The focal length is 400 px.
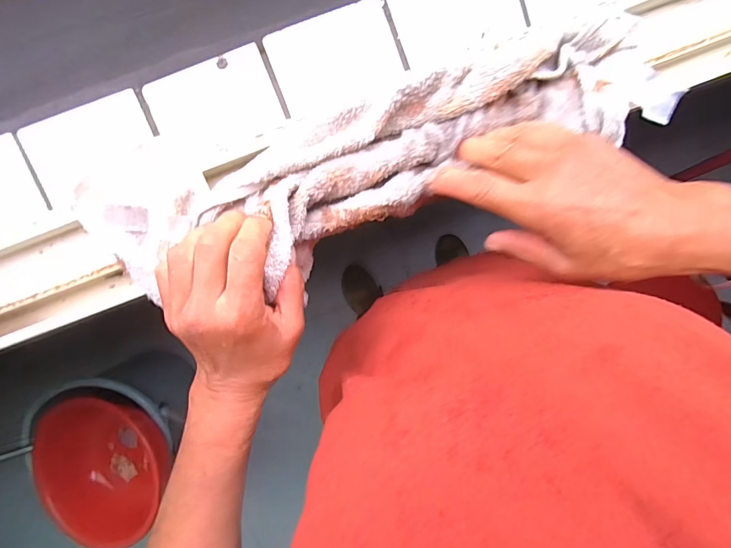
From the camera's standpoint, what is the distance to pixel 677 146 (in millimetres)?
1680

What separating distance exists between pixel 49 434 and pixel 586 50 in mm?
1207

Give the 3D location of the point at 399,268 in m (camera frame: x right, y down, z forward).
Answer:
(0.106, -0.018, 1.254)

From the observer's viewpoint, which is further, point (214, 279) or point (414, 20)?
point (414, 20)

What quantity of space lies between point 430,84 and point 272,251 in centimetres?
16.1

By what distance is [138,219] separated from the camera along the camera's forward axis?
0.921 feet

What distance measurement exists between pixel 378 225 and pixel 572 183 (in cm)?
101.2

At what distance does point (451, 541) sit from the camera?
0.541ft

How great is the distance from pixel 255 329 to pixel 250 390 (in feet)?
0.20

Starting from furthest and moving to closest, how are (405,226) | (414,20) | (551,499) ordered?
(405,226), (414,20), (551,499)

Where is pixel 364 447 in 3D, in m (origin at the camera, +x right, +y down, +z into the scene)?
(0.000, 0.100, 0.231)

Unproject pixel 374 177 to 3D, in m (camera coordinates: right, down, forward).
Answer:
(0.007, -0.071, 0.298)

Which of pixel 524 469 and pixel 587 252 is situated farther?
pixel 587 252

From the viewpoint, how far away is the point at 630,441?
15.5 cm

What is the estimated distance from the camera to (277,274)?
0.934 ft

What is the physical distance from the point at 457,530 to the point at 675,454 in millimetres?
89

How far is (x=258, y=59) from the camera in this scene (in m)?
0.33

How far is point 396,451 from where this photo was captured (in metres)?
0.21

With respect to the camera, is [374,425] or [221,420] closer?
[374,425]

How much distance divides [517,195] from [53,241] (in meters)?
0.36

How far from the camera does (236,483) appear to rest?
1.000ft

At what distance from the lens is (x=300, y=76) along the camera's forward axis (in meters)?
0.34

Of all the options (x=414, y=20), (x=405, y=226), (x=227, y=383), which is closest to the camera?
(x=227, y=383)
